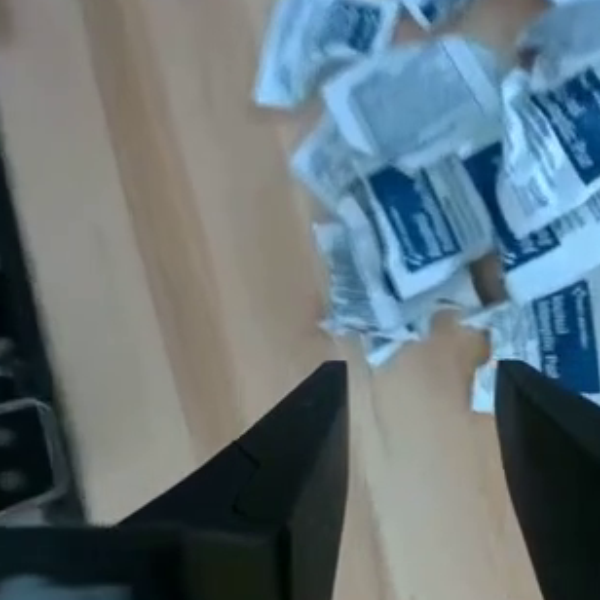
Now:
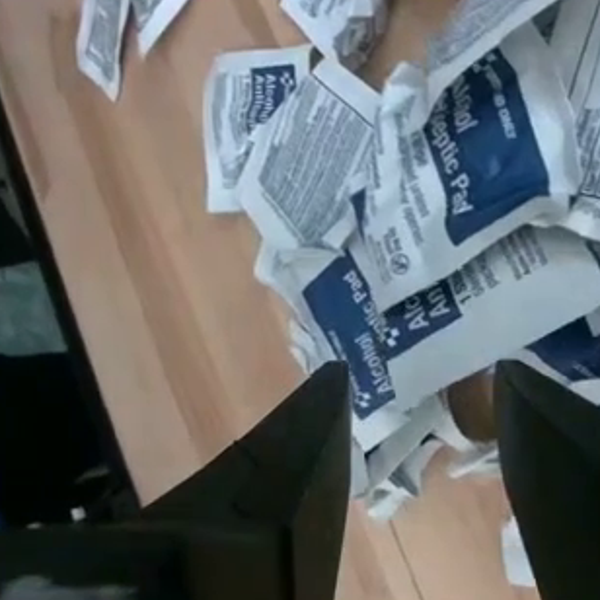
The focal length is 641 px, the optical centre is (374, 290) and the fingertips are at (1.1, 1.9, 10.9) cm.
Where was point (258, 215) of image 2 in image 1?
[344, 122]
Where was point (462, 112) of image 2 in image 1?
[571, 101]
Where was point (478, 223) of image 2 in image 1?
[598, 171]
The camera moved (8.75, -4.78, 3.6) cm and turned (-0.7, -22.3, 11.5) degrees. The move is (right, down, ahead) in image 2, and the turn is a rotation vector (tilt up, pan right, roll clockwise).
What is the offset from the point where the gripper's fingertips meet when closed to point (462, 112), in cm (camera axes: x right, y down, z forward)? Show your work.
In image 1: (571, 101)
Lens distortion: small
With the camera's turn undone = (571, 101) rotated by (0.7, 22.3, -11.5) degrees = (842, -22)
Disparity in x = 842 - 462 = 380 px
Pixels from centre = 842 - 374 = 468 px
Depth = (focal length · move right - pixels from centre · move ahead) / disparity = (641 · 8.75 - 468 · 3.6) / 380 = (5608.75 - 1684.8) / 380 = 3923.95 / 380 = 10.3 cm
Right of the camera = (x - centre x) · depth / focal length = (462 - 374) · 10.3 / 641 = 1.4 cm
Down from the camera = (y - centre y) · depth / focal length = (112 - 290) · 10.3 / 641 = -2.9 cm
Offset = (right, down, depth) - fingertips = (1.4, -2.9, 10.3) - (1.1, 1.9, 10.9) = (0.3, -4.8, -0.6) cm
Between the fingers? no
